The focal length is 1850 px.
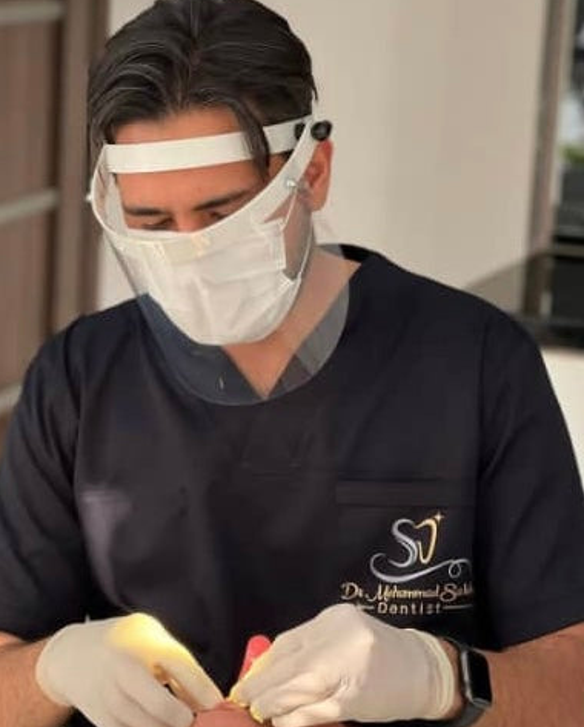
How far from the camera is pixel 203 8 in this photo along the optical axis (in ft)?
4.81

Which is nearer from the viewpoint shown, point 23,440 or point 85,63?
point 23,440

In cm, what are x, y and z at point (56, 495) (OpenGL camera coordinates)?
(-20, -11, -157)

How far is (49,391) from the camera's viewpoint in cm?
158

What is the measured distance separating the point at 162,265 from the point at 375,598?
33 cm

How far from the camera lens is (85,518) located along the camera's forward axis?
1569mm

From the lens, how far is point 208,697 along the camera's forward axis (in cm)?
140

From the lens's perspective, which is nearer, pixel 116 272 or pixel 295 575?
pixel 295 575

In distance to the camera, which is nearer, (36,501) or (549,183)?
(36,501)

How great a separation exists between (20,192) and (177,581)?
6.33 feet

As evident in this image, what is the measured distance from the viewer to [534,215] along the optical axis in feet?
9.87

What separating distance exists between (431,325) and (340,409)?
4.3 inches

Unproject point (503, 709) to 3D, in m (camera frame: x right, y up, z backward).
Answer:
(0.17, -0.27, -1.46)

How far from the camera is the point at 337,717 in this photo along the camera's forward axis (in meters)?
1.39

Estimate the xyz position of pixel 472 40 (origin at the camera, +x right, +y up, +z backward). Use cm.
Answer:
(29, 51, -294)

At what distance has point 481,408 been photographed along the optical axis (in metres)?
1.56

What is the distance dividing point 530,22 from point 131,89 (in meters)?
1.63

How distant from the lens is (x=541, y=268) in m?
2.88

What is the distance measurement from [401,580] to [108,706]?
0.93 ft

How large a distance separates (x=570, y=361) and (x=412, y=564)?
900 mm

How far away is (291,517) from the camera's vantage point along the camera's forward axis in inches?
60.8
